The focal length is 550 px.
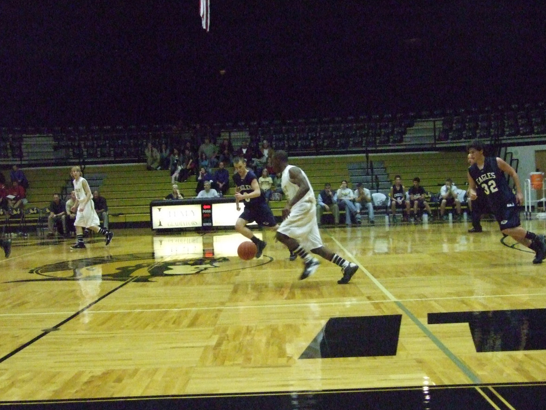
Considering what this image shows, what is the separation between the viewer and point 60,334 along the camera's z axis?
154 inches

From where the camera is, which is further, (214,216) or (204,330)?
(214,216)

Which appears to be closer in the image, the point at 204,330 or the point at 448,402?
the point at 448,402

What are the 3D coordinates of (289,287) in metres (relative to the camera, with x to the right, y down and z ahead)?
(0.17, 0.83, 5.59)

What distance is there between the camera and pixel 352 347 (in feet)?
10.7

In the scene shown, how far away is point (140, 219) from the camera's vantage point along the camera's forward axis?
1782 centimetres

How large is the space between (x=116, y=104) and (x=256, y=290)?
19.4m

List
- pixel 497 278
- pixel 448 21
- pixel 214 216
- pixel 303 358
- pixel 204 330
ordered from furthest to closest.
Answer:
1. pixel 448 21
2. pixel 214 216
3. pixel 497 278
4. pixel 204 330
5. pixel 303 358

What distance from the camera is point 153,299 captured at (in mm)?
5151

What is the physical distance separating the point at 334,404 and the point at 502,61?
852 inches

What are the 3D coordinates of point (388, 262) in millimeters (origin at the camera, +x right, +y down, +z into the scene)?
(1516, 746, 7240)

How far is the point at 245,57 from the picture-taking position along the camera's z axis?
21.7 meters

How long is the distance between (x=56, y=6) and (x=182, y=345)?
14821mm

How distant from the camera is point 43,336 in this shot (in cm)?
386

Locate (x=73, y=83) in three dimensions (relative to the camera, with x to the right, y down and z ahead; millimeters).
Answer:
(-8080, -4917, 22390)

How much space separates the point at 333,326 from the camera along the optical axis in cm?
382

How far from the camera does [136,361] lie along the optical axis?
10.5 ft

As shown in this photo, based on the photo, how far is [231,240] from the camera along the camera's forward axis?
39.2ft

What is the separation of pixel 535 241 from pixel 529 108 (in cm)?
1606

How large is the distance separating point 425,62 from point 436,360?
68.6 ft

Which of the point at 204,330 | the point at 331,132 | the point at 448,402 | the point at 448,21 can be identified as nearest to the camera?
the point at 448,402

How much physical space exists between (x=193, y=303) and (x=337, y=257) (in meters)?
1.65

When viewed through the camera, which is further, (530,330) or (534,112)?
(534,112)
